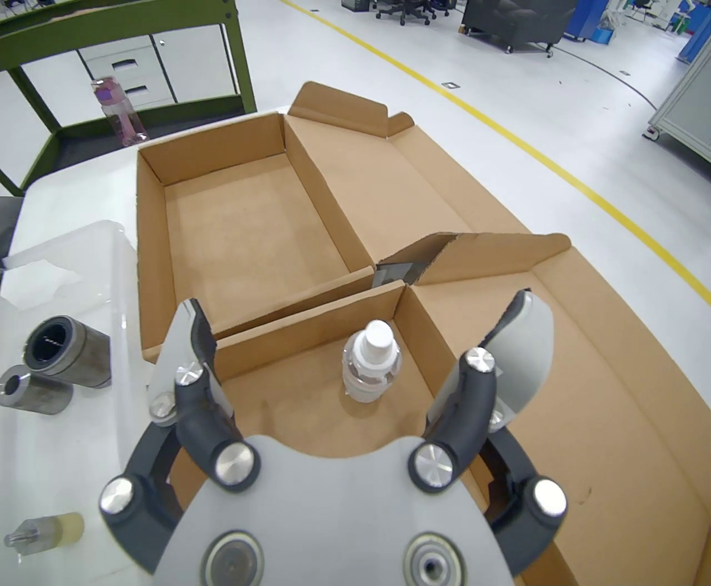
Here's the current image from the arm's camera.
I'd like the distance from the camera to point (362, 261). Roughly is fine.
Close to 0.27 m.
I'd like the distance from the camera to point (377, 98). Roughly is fine.
Close to 1.85 m.
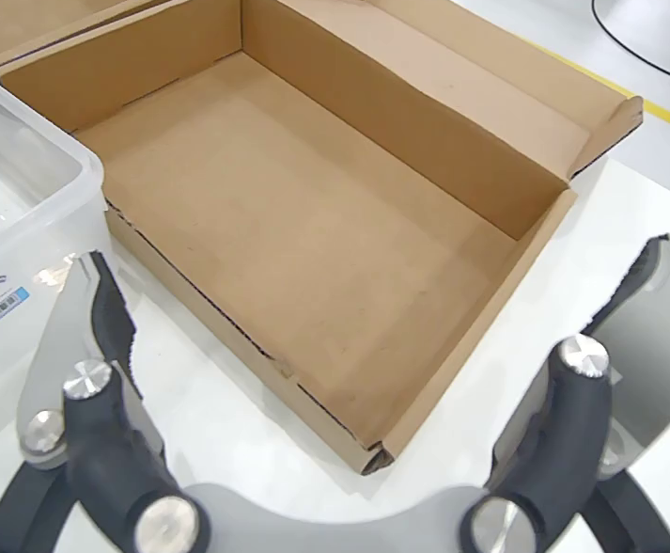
I'd like the distance from the camera to point (422, 274). Roughly is fine.
Close to 0.32 m.
I'd like the distance from the camera to point (564, 91). Roughly is fine.
Close to 0.46 m.
